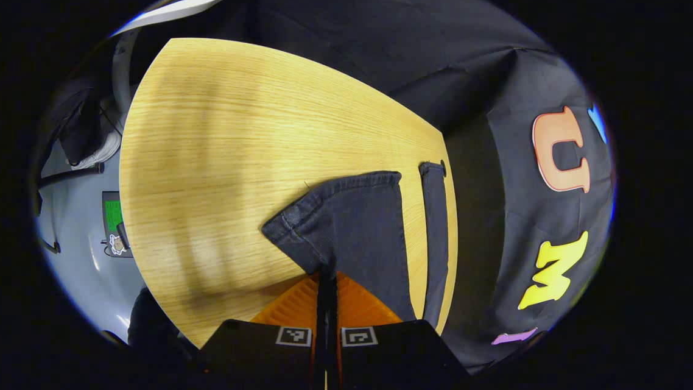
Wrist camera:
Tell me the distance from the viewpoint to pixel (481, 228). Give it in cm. About 54 centimeters
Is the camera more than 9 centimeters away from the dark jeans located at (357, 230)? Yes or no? Yes
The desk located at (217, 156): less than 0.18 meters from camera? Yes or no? Yes
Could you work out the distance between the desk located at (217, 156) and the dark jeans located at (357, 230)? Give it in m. About 0.13 meters
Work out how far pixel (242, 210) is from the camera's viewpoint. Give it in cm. About 11 centimeters
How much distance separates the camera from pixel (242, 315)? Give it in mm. About 88 millimeters
